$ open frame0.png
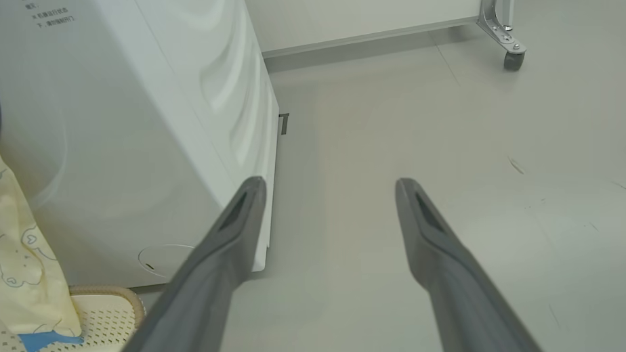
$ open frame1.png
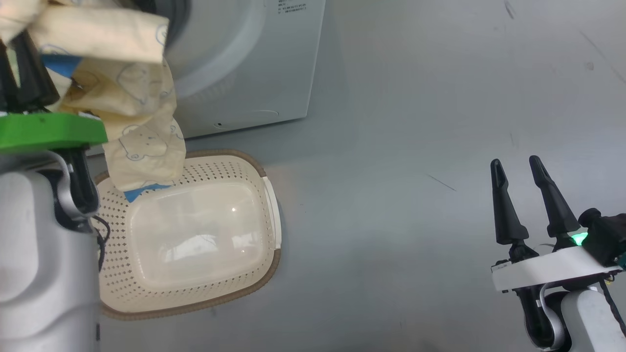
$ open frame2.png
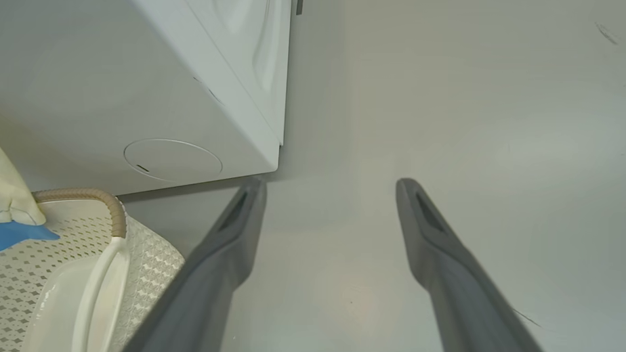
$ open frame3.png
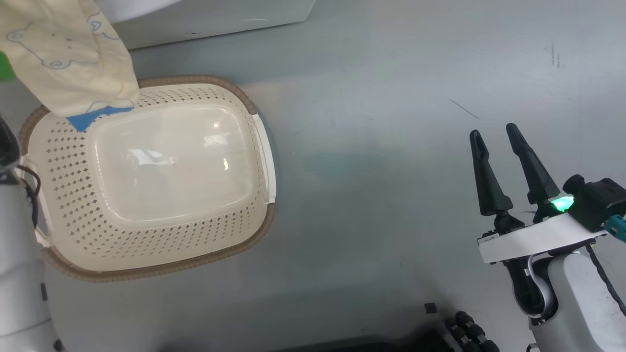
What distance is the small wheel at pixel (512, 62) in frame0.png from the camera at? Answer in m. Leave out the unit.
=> 0.798
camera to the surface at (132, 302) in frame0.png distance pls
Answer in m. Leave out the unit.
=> 0.384
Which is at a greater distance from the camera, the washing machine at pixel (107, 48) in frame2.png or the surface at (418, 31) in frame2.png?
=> surface at (418, 31) in frame2.png
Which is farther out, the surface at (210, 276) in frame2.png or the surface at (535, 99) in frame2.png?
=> surface at (535, 99) in frame2.png
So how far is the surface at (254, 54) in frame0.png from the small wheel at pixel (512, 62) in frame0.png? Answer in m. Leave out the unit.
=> 0.615
